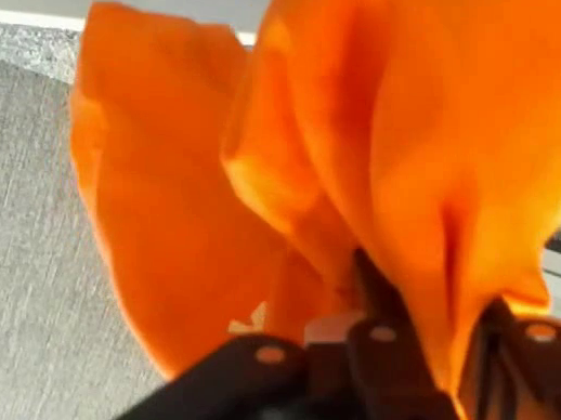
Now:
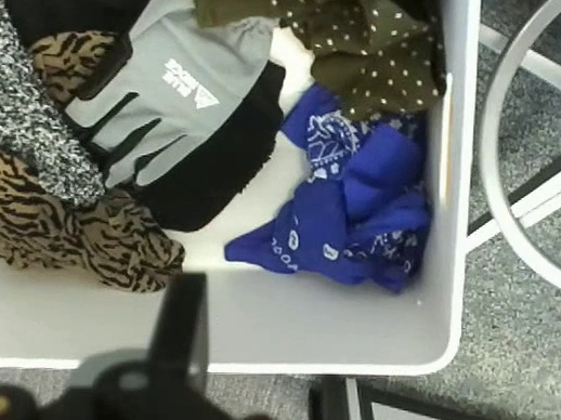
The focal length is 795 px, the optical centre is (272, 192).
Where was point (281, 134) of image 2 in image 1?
out of view
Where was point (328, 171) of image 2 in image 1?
out of view
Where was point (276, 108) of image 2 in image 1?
out of view
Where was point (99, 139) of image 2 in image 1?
out of view
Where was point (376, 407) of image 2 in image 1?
hidden
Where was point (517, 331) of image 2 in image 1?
hidden
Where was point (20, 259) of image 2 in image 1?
out of view
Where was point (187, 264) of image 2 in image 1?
out of view
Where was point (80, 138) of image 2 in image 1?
out of view
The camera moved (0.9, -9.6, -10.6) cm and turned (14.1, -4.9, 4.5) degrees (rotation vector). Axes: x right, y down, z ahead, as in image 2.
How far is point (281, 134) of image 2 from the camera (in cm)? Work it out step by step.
In image 1: out of view, so can't triangulate
Estimated depth ≈ 64.4 cm
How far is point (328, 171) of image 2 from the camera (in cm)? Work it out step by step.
In image 1: out of view, so can't triangulate
Estimated depth ≈ 61.5 cm
